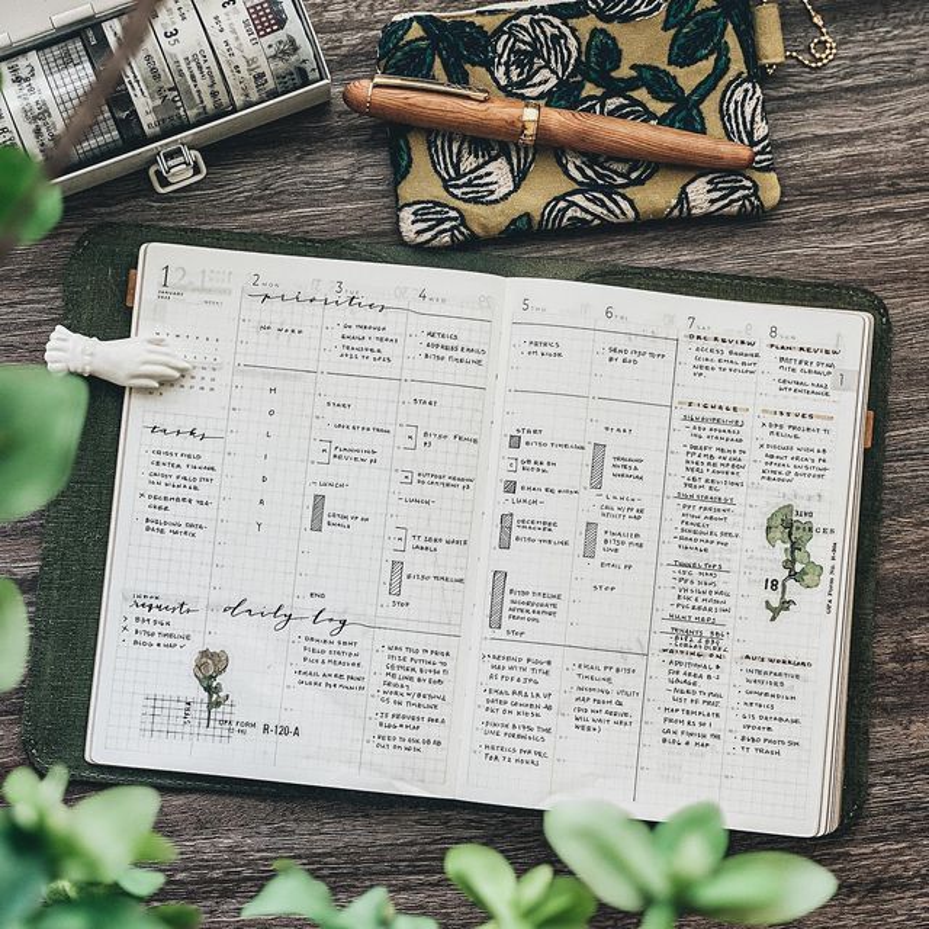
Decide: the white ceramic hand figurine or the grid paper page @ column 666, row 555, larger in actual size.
the grid paper page
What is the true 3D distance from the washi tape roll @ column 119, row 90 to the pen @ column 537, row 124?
about 16.2 cm
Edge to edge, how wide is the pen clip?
about 0.5 cm
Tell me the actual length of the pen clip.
about 4.7 cm
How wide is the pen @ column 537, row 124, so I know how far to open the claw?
about 1.6 cm
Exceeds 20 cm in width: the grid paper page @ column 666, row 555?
nope
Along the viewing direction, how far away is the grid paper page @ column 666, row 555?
about 64.7 cm
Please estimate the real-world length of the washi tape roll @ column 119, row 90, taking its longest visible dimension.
about 4.9 cm
